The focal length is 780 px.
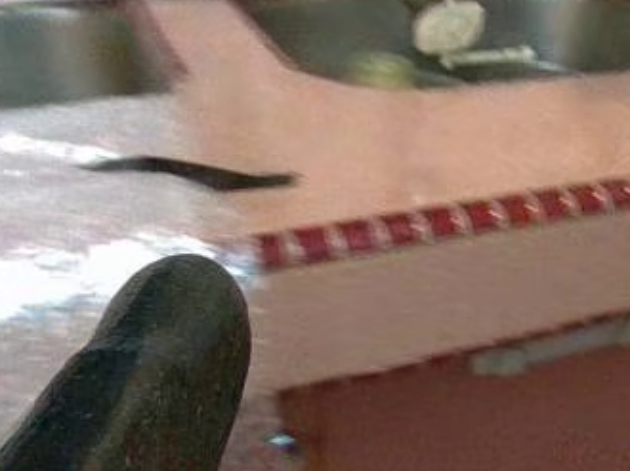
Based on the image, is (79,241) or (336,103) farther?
(336,103)

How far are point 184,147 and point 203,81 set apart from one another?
13.6 cm

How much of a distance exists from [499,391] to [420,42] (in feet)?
1.465

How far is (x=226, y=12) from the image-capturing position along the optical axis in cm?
66.2

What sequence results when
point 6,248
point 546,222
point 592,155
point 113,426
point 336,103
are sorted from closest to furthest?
1. point 113,426
2. point 6,248
3. point 546,222
4. point 592,155
5. point 336,103

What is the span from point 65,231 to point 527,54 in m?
0.647

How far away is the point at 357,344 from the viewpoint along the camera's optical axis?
34.7cm

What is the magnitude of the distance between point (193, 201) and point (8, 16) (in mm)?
439

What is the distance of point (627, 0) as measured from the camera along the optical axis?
765mm

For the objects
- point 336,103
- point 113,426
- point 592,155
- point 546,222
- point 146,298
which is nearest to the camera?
point 113,426

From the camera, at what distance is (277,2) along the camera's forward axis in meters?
0.738

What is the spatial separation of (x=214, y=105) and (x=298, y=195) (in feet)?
0.449

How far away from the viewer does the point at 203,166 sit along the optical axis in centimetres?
36.9

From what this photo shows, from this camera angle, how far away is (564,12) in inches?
31.97

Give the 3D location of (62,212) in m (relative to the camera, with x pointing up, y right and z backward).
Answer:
(0.008, -0.098, -0.322)

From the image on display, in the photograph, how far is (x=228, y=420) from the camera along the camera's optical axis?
98 millimetres

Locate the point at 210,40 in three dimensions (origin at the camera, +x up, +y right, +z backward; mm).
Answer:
(141, -74, -588)

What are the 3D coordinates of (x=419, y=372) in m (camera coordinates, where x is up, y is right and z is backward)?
(-0.080, 0.060, -0.442)

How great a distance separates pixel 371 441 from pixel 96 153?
225 millimetres

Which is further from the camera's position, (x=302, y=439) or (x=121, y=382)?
(x=302, y=439)

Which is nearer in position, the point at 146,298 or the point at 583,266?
the point at 146,298

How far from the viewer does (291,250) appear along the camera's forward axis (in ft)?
1.048

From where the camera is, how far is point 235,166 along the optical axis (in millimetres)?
388
